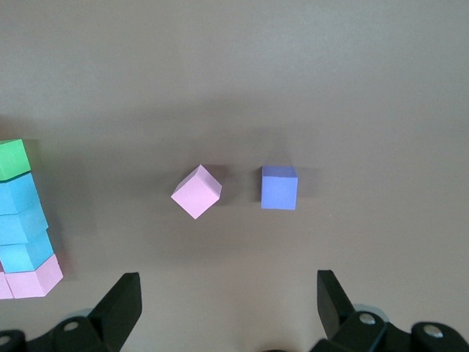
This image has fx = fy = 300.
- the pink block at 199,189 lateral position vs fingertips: 7.0 cm to the left
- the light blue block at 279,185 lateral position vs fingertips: 6.5 cm to the right
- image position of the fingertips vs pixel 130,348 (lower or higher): higher
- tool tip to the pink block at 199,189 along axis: 34.7 cm
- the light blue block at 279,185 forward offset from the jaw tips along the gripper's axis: 34.5 cm
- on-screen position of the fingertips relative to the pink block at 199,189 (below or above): below
